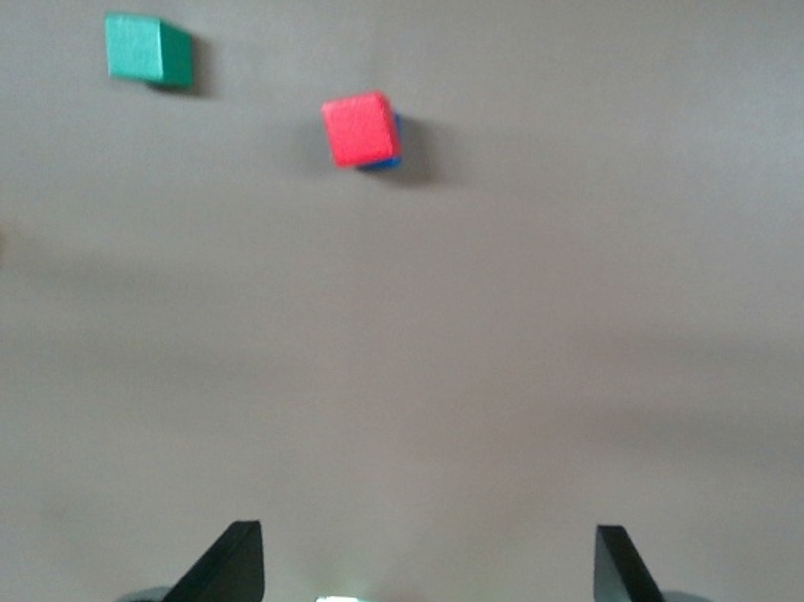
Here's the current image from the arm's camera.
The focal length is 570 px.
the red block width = 2 inches
